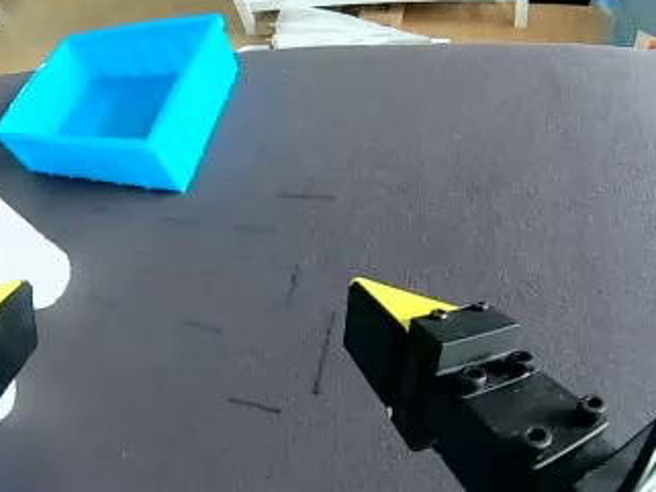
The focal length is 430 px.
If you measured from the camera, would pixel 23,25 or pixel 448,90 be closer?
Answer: Pixel 448,90 is closest.
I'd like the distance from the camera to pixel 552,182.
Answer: Depth: 30.8 centimeters.
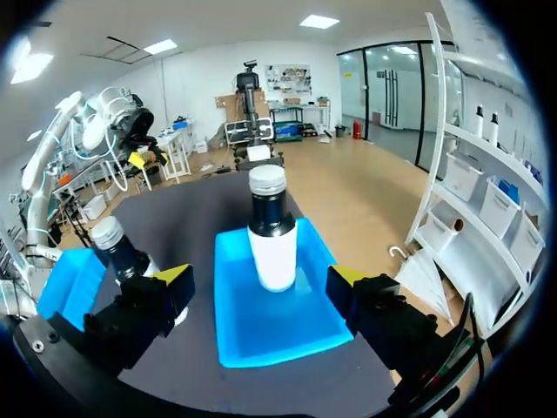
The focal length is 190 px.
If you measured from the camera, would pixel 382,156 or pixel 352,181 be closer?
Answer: Pixel 352,181 is closest.
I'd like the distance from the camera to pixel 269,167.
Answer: Depth: 19.8 centimeters.
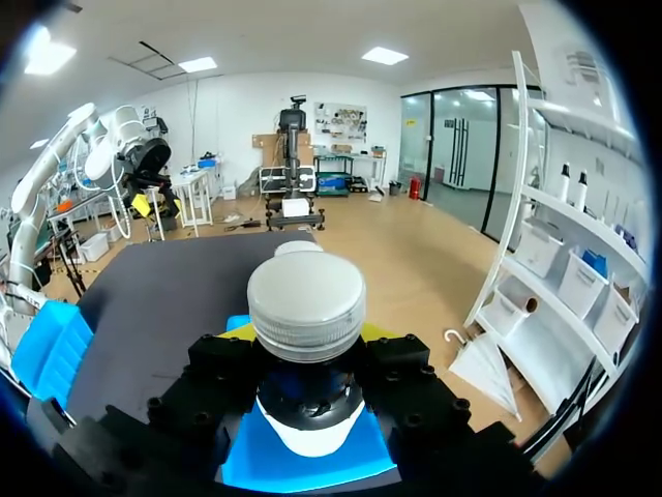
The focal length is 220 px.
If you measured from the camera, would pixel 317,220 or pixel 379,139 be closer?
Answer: Pixel 317,220 is closest.
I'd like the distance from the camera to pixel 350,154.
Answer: Depth: 413.5 centimeters.
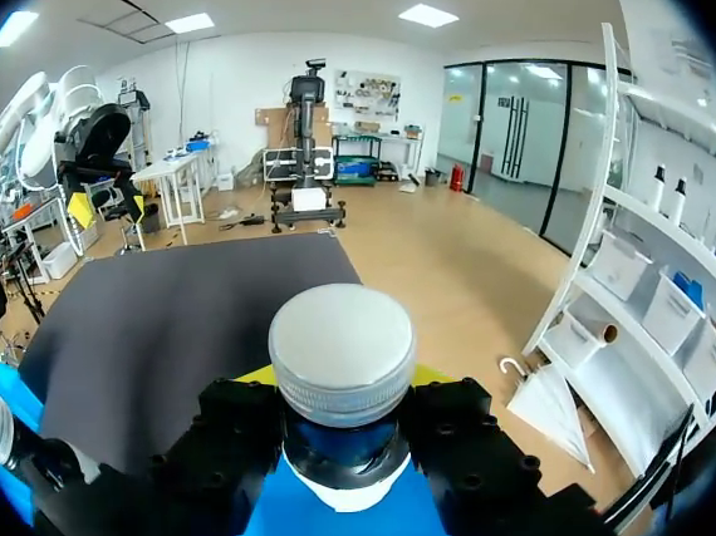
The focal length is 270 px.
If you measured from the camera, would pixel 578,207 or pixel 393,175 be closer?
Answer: Pixel 578,207 is closest.
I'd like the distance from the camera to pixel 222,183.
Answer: Depth: 332.5 centimeters.
